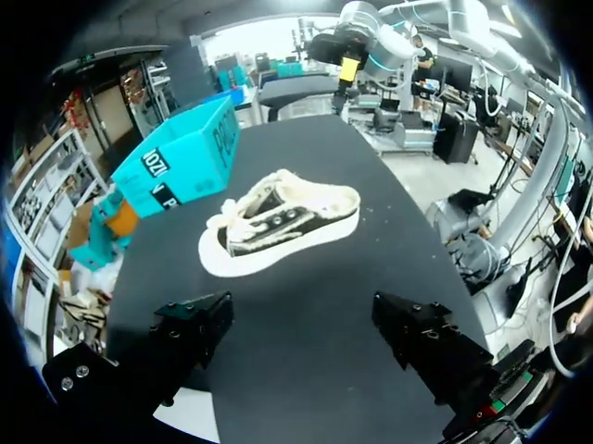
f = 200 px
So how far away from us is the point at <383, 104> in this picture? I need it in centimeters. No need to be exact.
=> 189 centimeters
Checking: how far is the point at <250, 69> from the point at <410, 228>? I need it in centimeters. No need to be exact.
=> 570 centimeters
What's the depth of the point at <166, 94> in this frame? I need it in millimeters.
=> 2196 millimeters
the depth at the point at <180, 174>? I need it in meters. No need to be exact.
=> 0.36 meters
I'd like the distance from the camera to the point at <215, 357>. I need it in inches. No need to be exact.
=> 8 inches
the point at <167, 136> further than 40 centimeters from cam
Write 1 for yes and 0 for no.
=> 1
